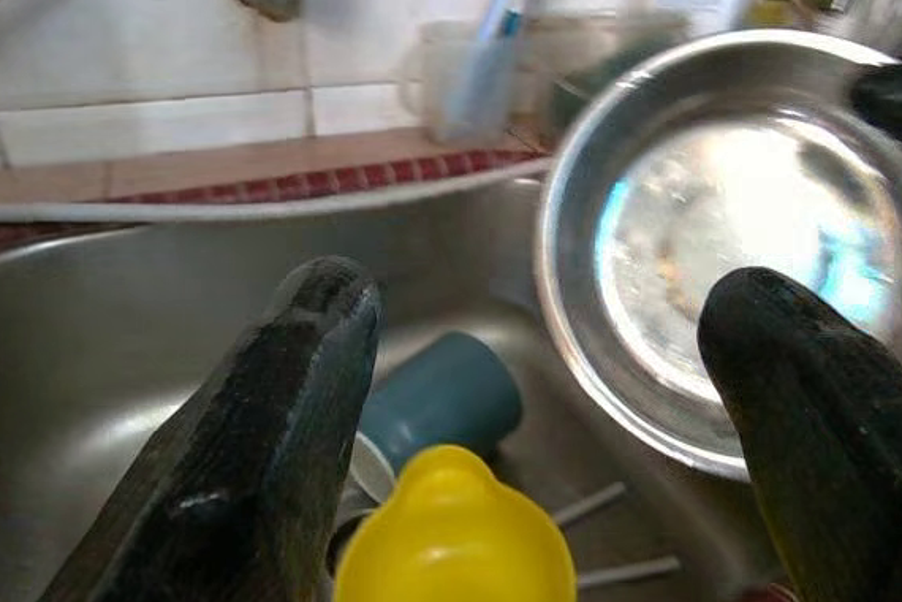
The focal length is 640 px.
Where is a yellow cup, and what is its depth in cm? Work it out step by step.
Position in the image: (459, 555)
Opposite edges: (353, 539), (564, 539)
Size in the image = 564 − 353 = 211 px
Actual size ≈ 9.9 cm
Depth = focal length × actual size ÷ size in the image = 640 × 9.9 ÷ 211 = 30.0 cm
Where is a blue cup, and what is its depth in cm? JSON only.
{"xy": [451, 395], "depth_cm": 36.9}
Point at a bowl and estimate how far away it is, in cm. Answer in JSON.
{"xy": [727, 157], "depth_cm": 22.8}
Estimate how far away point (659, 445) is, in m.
0.197
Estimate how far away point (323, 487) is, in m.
0.074
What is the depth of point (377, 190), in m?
0.408
